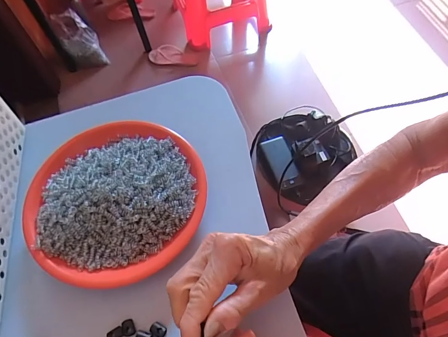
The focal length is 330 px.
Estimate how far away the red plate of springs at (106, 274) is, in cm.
36.2
